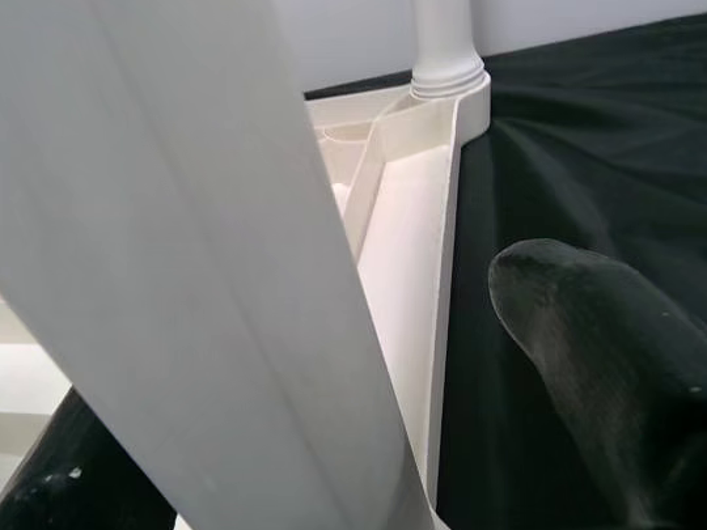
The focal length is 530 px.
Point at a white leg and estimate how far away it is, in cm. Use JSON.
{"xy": [96, 115], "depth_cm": 6.2}
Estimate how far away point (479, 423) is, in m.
0.21
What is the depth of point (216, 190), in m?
0.07
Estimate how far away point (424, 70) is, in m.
0.43
